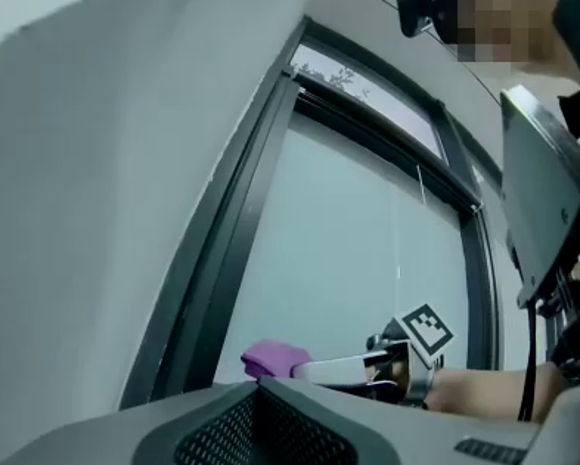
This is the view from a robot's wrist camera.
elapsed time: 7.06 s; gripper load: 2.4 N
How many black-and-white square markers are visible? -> One marker.
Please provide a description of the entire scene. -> The view is tilted and looks up towards a large dark-framed window with a pale covering, beside a plain light wall. A person on the right, whose face is obscured by pixelation, extends an arm towards a device bearing a black-and-white square marker. A purple item is at the end of the device, and a dark, textured gripper appears at the bottom edge.
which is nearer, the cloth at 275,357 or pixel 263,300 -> The cloth at 275,357
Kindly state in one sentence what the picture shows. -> The picture shows a person holding a device with a black-and-white marker and a purple item at its end, in front of a large dark-framed window.
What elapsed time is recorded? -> The recorded elapsed time is 7.06 s.
